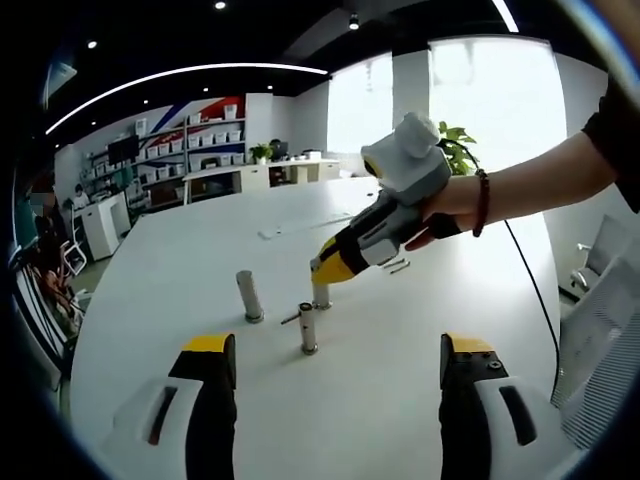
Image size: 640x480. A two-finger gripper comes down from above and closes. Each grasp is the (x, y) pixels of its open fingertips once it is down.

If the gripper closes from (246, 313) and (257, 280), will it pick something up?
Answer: Yes

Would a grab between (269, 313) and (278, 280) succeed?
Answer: No

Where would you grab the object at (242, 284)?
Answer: [[229, 303], [268, 288]]

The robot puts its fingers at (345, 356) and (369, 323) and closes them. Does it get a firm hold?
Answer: No

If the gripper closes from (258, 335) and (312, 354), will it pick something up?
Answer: No

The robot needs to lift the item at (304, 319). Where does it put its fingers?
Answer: [[289, 330], [325, 328]]

